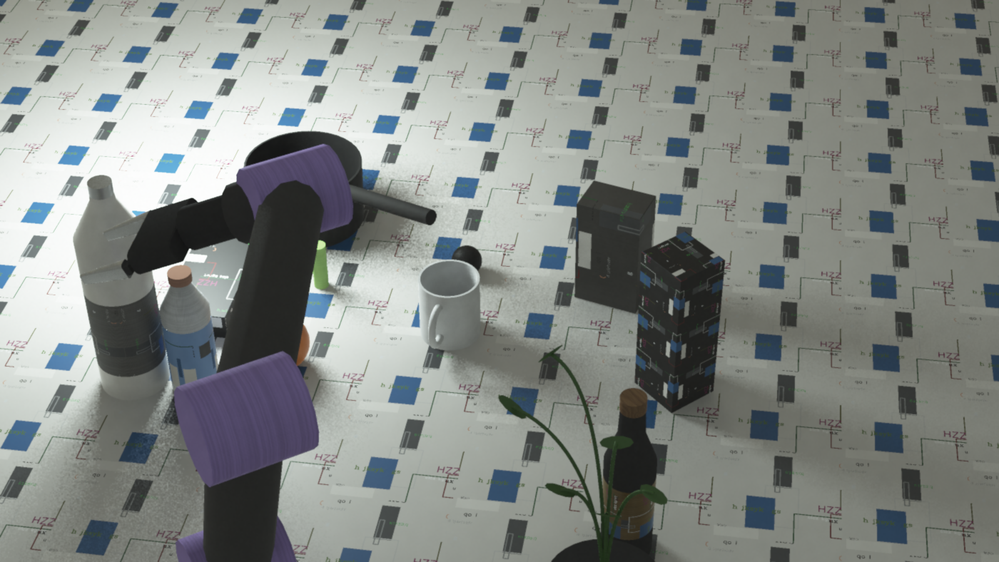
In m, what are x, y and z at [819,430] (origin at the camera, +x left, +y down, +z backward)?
(-0.401, 0.187, -2.146)

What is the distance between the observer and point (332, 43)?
9.544 ft

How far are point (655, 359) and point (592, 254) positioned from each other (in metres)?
0.211

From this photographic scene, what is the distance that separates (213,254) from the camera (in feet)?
7.826

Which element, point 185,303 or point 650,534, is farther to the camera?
point 185,303

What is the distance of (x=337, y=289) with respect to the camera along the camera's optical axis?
2379 millimetres

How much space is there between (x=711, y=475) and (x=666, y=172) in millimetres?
651

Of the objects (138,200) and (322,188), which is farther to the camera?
(138,200)

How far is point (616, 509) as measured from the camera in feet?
6.307

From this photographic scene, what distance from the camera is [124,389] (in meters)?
2.191

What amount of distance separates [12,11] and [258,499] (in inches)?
68.43

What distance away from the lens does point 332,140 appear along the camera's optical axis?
2.519 metres

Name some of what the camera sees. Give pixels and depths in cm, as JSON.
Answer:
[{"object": "cylinder", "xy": [320, 267], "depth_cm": 235.6}, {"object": "bottle", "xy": [187, 329], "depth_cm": 213.1}]

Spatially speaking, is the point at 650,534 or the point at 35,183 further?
the point at 35,183

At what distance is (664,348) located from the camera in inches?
83.74

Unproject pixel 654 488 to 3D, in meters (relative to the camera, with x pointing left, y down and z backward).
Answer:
(-0.152, 0.204, -1.679)

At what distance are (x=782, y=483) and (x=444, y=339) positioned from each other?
0.485 meters

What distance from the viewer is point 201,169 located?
2615 millimetres
